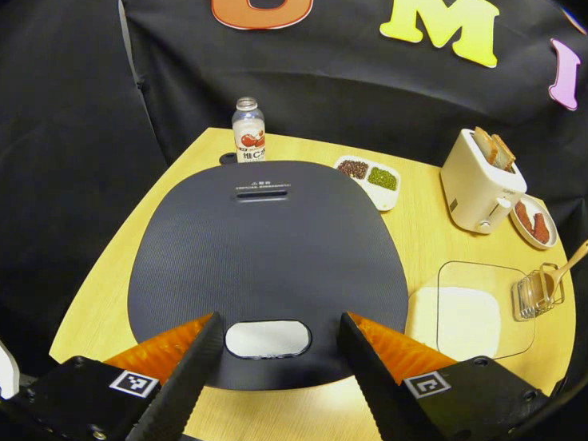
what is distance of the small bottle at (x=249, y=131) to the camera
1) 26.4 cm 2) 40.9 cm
2)
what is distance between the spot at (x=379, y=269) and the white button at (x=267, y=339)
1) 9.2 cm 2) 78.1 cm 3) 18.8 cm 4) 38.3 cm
1)
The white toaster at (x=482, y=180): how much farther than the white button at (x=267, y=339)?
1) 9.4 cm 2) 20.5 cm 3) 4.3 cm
2)
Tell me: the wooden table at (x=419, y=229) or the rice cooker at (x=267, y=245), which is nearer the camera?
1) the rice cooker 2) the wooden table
1)
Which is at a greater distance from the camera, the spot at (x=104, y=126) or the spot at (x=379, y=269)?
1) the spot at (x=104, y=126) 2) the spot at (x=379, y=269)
1)
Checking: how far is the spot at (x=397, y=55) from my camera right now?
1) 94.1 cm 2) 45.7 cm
2)
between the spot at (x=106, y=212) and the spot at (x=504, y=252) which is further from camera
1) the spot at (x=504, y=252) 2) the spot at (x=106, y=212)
2)
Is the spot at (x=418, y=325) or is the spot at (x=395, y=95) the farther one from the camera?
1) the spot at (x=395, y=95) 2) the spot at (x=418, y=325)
1)
